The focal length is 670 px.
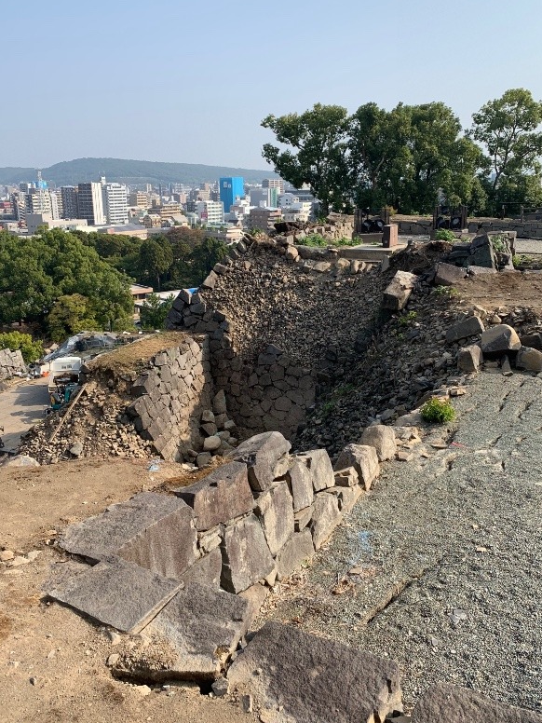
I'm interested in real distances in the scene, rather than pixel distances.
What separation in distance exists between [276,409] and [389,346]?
3416 millimetres

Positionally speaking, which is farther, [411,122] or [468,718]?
[411,122]

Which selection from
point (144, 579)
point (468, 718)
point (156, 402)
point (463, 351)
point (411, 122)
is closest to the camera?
point (468, 718)

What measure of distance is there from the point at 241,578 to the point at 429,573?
1.69 m

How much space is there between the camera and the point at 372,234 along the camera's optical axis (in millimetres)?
24721

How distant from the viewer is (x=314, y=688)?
407 cm

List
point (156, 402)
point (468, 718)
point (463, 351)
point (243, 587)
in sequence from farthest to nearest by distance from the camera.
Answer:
1. point (156, 402)
2. point (463, 351)
3. point (243, 587)
4. point (468, 718)

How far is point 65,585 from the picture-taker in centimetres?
461

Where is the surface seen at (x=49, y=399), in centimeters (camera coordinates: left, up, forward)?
(846, -144, 2575)

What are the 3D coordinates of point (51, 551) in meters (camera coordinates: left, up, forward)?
(1.69, -1.46, 5.16)

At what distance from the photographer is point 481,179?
116 ft

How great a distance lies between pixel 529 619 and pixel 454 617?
0.57 m

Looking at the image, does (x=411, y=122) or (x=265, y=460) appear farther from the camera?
(x=411, y=122)

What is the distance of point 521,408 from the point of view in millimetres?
9759

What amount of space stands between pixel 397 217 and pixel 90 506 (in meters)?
25.5

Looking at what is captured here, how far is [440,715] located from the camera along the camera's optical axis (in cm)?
385

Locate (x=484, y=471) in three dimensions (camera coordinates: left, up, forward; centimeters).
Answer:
(-255, -131, 790)

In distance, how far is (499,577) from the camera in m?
5.80

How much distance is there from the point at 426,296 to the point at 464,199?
1998cm

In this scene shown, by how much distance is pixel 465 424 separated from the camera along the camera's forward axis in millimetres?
9325

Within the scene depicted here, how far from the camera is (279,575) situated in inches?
244

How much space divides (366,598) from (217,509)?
1.50m
